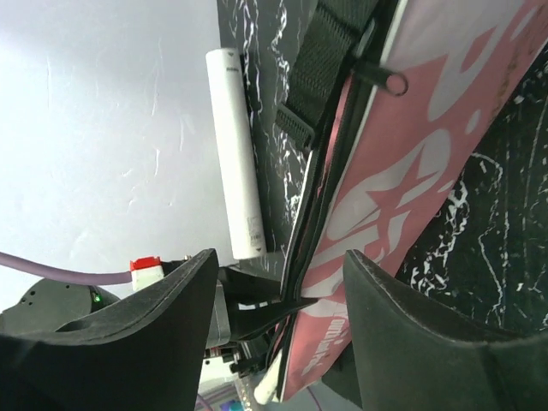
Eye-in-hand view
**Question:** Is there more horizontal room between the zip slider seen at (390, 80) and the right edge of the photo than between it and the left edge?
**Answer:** No.

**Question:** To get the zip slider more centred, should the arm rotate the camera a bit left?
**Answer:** No.

